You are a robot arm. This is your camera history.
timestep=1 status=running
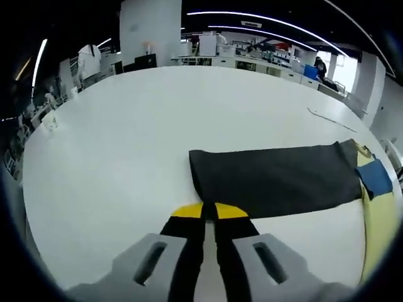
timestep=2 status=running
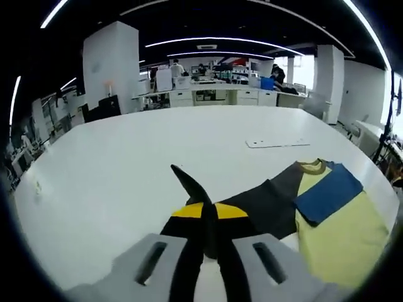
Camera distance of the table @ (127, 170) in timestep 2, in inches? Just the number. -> 13.7
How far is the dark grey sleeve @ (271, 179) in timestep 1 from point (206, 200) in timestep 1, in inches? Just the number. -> 3.3
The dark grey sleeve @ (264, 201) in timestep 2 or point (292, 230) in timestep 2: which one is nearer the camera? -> point (292, 230) in timestep 2
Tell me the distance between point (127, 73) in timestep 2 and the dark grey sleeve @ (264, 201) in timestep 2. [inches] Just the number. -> 118.7
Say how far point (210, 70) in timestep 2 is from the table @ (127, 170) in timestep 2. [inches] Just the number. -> 245.2
